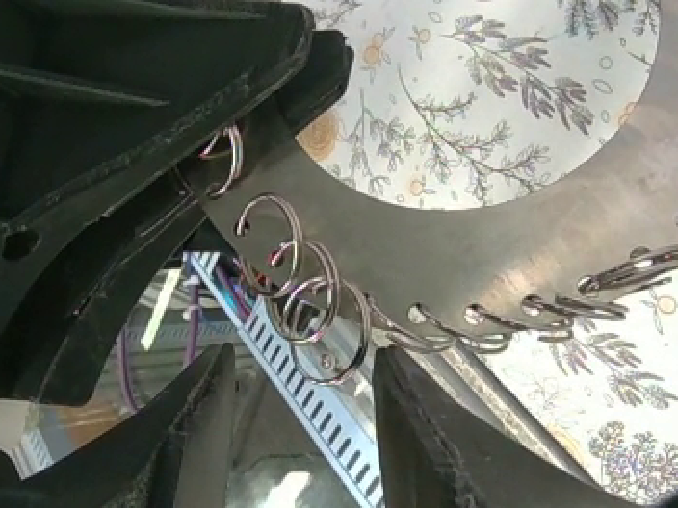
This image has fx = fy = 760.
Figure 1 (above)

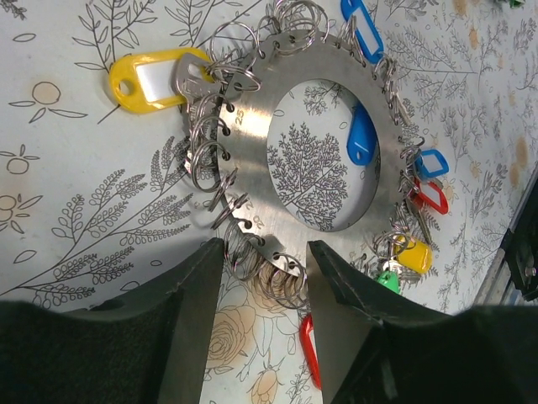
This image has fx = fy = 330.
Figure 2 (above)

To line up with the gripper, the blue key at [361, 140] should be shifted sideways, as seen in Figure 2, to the left.
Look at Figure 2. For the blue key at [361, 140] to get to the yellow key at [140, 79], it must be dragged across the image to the left.
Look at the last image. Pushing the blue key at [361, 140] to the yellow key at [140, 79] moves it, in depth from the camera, closer
